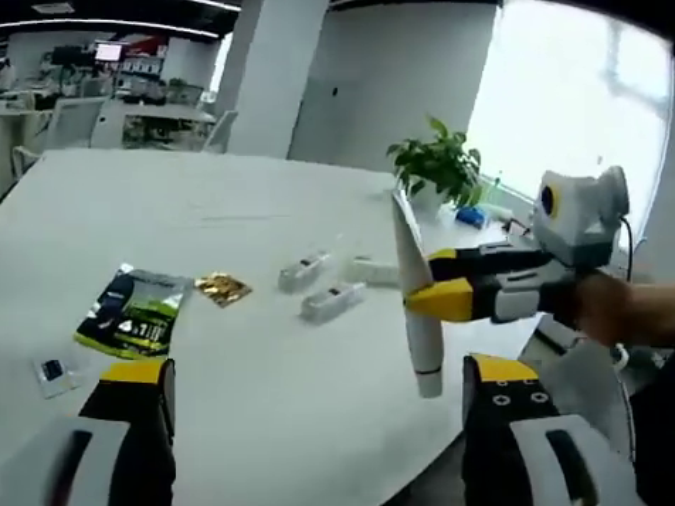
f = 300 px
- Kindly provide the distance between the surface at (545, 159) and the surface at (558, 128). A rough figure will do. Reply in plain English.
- I get 1 ft.
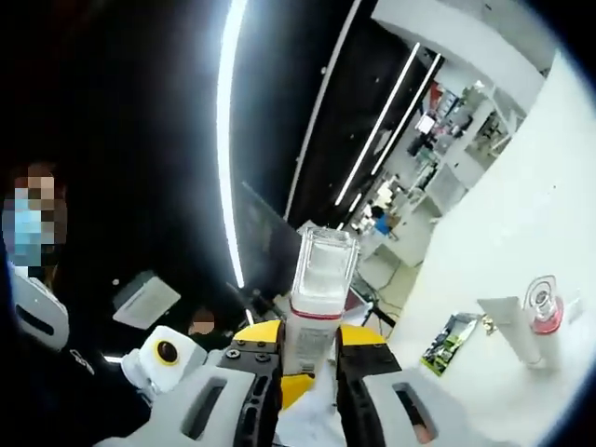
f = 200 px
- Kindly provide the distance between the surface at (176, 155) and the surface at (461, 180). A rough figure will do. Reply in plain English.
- I get 10 ft.
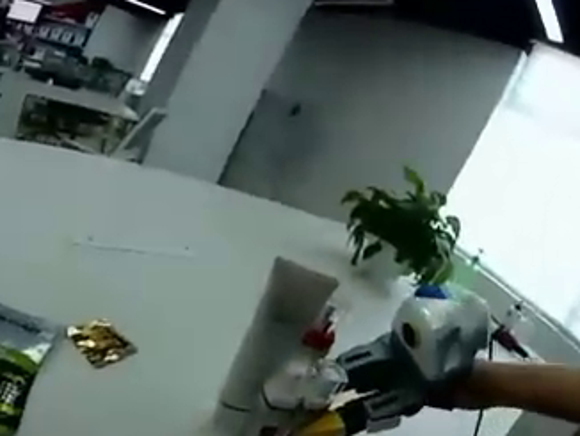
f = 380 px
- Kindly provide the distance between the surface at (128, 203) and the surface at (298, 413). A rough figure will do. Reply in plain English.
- I get 2 ft.
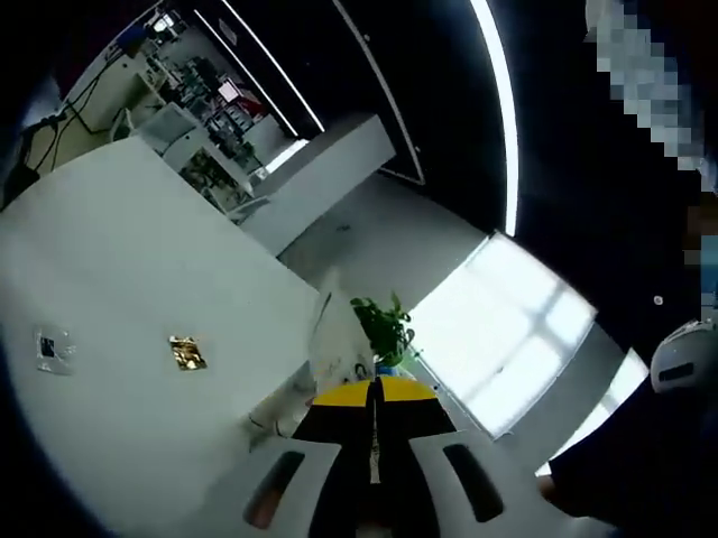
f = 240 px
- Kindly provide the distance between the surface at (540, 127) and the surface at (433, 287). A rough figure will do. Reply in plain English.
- I get 7 ft.
